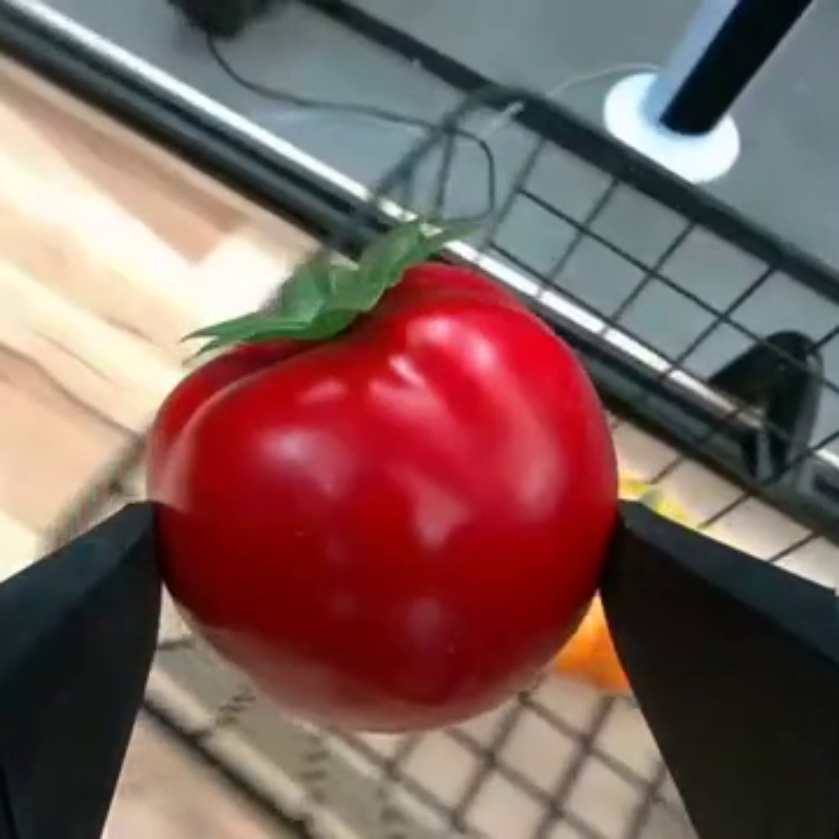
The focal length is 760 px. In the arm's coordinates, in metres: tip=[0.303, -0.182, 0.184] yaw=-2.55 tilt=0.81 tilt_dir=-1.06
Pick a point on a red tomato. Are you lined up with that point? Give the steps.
Red tomato: at (388, 488)
Where the gripper would land if lowered straight down: (400, 543)
Offset right in the image ~ -0.006 m
Offset up in the image ~ -0.001 m
Image right, in the arm's axes = (cos(yaw), sin(yaw)) = (cos(-2.55), sin(-2.55)) = (-0.830, -0.558)
Image up, in the arm's axes = (-sin(yaw), cos(yaw)) = (0.558, -0.830)
Move = offset right * image right + offset up * image up = -0.006 * (-0.830, -0.558) + (-0.001) * (0.558, -0.830) = (0.004, 0.004) m
New position = tip + move = (0.303, -0.182) + (0.004, 0.004) = (0.307, -0.178) m
Distance to move = sqrt(0.004**2 + 0.004**2) = 0.006 m
Lined up (within 0.02 m)? 0.006 < 0.02, so yes
